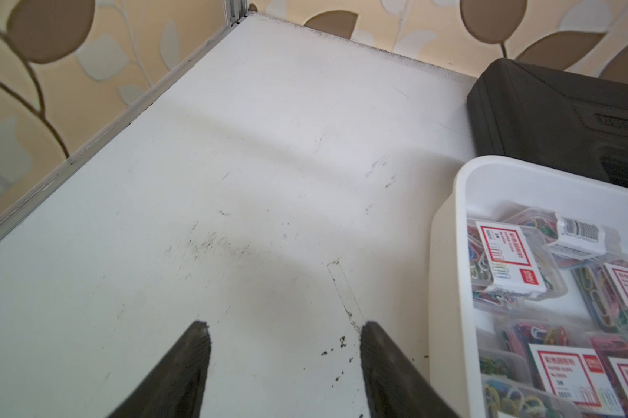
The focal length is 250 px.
the black case seen at [555, 119] in-plane TCP correction (centimeters; count right and down as positive)	(28.3, -3.7)
depth to the black case seen at [555, 119] (centimeters)	26.1
claw tip to the storage box seen at [498, 185] distance (centimeters)	23.7
